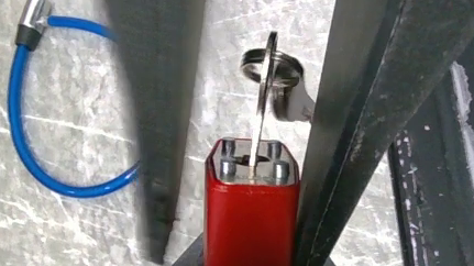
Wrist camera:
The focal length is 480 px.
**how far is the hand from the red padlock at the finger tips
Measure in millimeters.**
About 60mm

